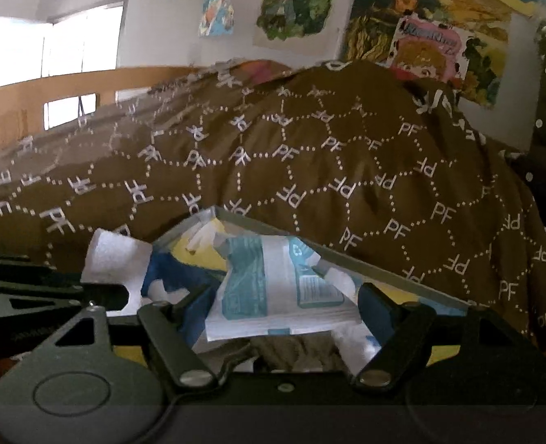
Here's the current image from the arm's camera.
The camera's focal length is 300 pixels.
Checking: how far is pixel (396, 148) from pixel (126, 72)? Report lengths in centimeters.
63.2 cm
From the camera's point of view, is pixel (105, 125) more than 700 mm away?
No
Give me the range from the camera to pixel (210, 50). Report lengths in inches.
41.3 in
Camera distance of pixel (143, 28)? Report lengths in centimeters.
113.9 cm
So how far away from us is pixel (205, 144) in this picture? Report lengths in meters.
0.435 m
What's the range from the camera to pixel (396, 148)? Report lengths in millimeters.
418 mm
